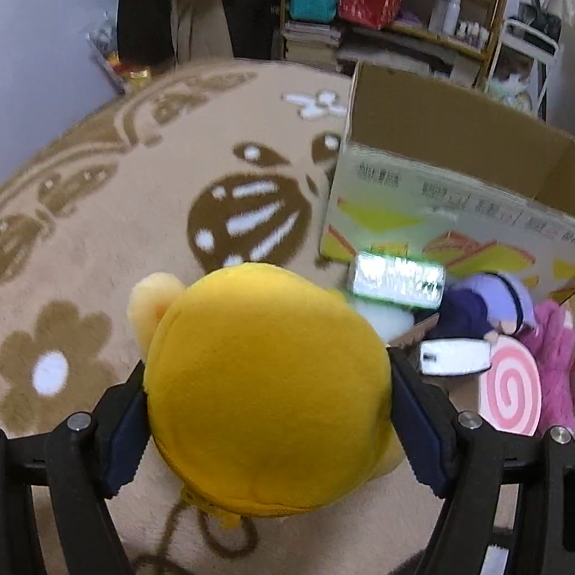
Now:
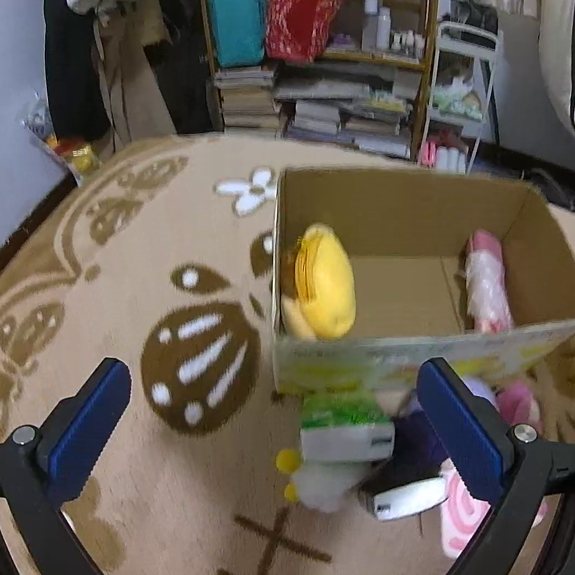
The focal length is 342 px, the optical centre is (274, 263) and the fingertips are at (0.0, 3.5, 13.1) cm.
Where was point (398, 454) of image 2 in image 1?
[443, 316]
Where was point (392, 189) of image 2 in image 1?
[455, 105]
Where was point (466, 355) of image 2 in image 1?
[507, 237]
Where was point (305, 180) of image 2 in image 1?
[383, 75]
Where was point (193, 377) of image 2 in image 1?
[240, 232]
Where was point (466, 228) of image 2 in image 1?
[513, 160]
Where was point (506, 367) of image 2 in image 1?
[538, 287]
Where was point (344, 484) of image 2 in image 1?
[387, 331]
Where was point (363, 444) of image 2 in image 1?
[412, 285]
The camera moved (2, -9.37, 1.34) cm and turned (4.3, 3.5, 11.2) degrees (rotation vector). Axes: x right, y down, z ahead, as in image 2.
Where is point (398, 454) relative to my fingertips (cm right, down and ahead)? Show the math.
Match in image 1: (443, 316)
Lens distortion: too large to triangulate
Depth by eye ≈ 18.0 cm
Right of the camera ≈ 7.8 cm
Down from the camera ≈ 12.1 cm
Offset = (right, down, depth) − fingertips = (7.8, 12.1, 18.0) − (0.0, 3.5, 13.1) = (7.8, 8.6, 4.9) cm
Between the fingers? no
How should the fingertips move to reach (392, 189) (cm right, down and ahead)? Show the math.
Match in image 1: (455, 105)
Lens distortion: too large to triangulate
Depth by eye ≈ 26.8 cm
Right of the camera ≈ 9.9 cm
Down from the camera ≈ -6.1 cm
Offset = (right, down, depth) − fingertips = (9.9, -6.1, 26.8) − (0.0, 3.5, 13.1) = (9.9, -9.6, 13.7) cm
Between the fingers? no
